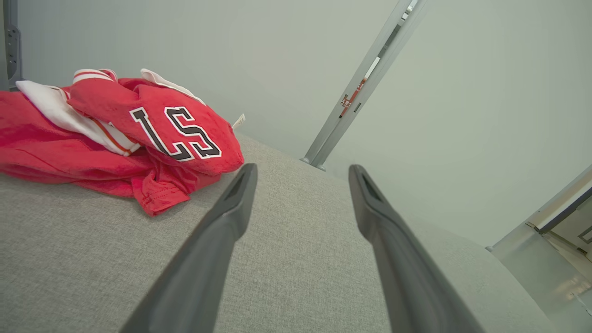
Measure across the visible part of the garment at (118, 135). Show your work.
Physical size ≈ 12.8 cm
Edges: (103, 192), (135, 78)
Apparent size = √((135 − 103)² + (192 − 78)²) = 118 px
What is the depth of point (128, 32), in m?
0.619
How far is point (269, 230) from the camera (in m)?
0.280
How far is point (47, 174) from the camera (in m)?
0.185
